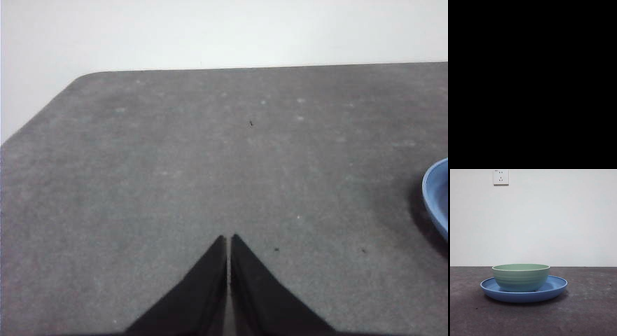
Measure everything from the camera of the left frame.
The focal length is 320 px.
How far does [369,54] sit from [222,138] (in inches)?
17.94

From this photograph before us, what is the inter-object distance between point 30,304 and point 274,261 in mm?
184

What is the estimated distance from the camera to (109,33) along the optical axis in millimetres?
643

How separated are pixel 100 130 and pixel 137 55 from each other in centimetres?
27.6

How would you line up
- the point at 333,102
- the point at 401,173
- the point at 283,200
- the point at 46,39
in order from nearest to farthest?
the point at 283,200
the point at 401,173
the point at 333,102
the point at 46,39

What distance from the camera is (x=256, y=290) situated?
0.082 metres

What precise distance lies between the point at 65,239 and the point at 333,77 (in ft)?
1.835

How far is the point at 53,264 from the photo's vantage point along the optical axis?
0.261 metres

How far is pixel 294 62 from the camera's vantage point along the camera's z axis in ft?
2.280

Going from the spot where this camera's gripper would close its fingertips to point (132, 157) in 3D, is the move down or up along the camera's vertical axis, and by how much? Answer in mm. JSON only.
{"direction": "up", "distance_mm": 44}

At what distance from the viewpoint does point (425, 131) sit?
1.460ft

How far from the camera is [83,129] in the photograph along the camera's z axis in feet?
1.530

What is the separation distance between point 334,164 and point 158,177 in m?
0.207

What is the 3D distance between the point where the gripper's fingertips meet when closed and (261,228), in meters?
0.173

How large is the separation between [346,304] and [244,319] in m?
0.167

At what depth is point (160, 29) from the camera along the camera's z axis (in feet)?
2.115

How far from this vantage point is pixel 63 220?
304mm

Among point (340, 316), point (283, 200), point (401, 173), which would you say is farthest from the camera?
point (401, 173)

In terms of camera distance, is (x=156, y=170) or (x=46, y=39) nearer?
(x=156, y=170)

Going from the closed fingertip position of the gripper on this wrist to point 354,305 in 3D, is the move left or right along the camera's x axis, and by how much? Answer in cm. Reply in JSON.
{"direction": "right", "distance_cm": 8.8}

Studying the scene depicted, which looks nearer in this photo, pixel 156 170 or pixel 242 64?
pixel 156 170

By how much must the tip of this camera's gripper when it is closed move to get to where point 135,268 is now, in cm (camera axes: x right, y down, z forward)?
(-7.6, 5.1, 13.2)

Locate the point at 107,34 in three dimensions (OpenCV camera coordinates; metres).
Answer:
(-0.247, -0.270, 0.645)

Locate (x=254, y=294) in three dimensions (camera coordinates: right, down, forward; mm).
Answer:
(6, 32, 80)

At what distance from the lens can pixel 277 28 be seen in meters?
0.653

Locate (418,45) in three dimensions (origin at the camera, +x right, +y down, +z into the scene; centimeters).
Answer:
(40.8, -26.5, 68.9)

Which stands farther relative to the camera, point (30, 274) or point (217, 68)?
point (217, 68)
